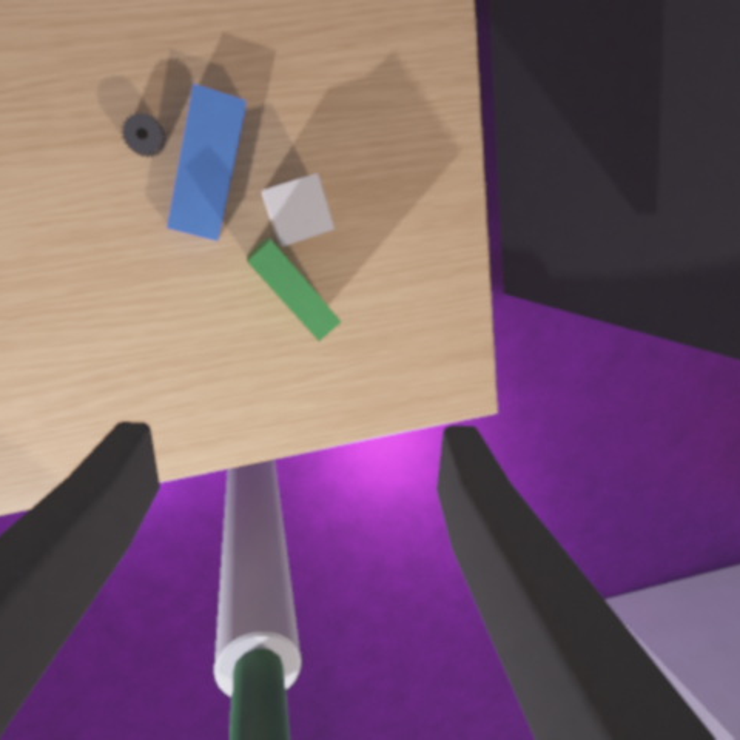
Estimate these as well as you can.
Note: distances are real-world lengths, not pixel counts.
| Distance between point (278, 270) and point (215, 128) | 13 cm |
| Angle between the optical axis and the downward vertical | 21 degrees |
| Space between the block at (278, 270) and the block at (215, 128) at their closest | 3 cm |
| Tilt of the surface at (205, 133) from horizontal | 0 degrees |
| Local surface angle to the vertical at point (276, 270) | 90 degrees |
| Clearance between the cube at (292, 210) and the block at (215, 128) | 3 cm |
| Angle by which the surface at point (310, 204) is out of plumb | 90 degrees |
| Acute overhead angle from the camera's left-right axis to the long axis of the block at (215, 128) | 74 degrees |
